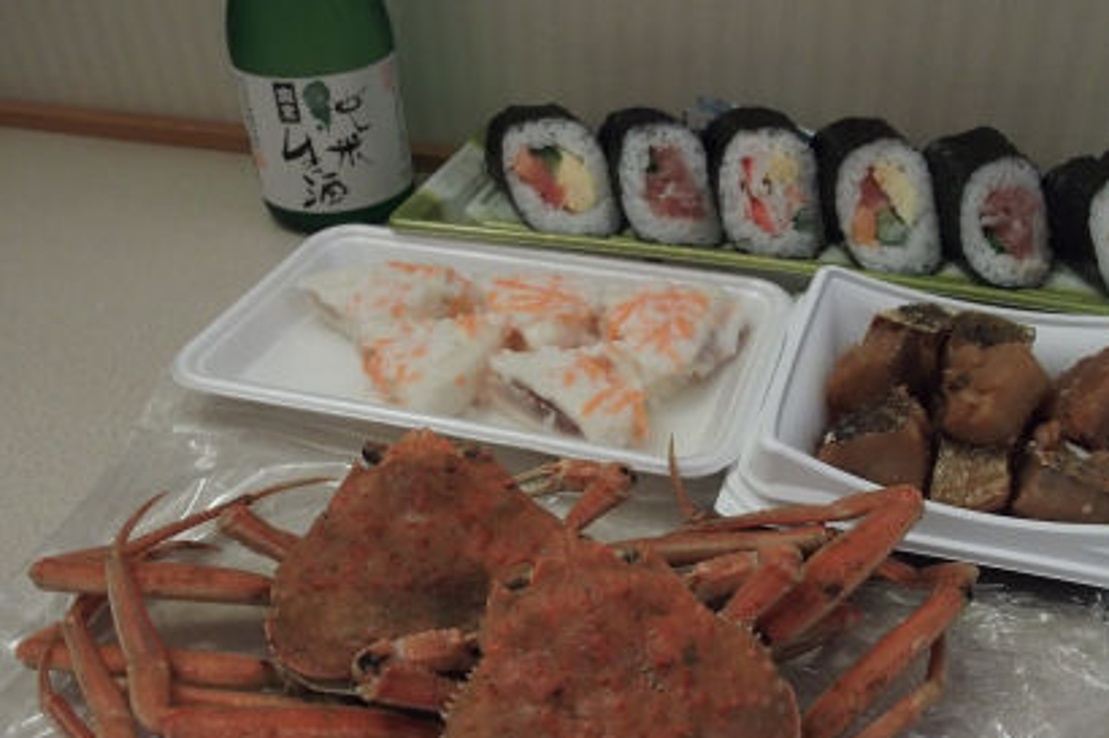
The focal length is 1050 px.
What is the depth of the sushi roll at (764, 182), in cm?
41.7
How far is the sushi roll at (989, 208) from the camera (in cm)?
40.2
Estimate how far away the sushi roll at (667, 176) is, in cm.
42.1
